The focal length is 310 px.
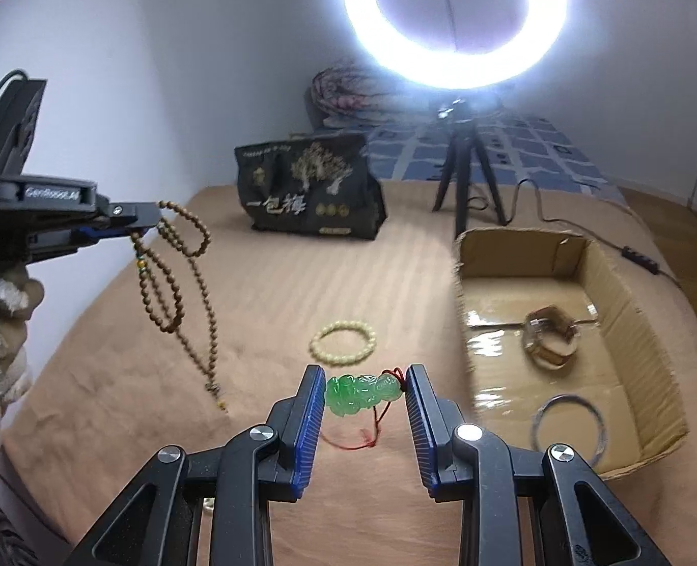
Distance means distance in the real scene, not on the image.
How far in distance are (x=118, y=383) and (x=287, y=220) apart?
345 millimetres

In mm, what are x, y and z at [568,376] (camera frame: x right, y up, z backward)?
(198, -84, -223)

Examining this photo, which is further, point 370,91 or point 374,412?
point 370,91

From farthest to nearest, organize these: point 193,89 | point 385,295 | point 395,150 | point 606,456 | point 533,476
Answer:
point 395,150
point 193,89
point 385,295
point 606,456
point 533,476

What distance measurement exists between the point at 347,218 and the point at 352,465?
32.1cm

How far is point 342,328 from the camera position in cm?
32.3

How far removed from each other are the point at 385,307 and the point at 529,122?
125.3 cm

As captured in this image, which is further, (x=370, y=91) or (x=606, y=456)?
(x=370, y=91)

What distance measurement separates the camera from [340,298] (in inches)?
14.17

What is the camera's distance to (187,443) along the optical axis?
239 millimetres

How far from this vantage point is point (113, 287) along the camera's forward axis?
468mm

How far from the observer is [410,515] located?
173 millimetres

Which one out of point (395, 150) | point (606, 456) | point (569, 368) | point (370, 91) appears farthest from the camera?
point (370, 91)

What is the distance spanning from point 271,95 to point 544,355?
1.05m

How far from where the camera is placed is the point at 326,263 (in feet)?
1.37

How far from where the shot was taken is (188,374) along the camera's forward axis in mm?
303

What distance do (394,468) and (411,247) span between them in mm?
289

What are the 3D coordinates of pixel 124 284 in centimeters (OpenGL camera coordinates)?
(-41.2, 0.0, -46.9)

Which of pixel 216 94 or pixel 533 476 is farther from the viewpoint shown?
pixel 216 94

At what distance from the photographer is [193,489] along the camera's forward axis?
0.194ft

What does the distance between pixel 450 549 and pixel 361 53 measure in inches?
49.91

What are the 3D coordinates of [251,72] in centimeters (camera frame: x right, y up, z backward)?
(-30.6, 64.8, -77.5)

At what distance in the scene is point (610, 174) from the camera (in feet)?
3.96
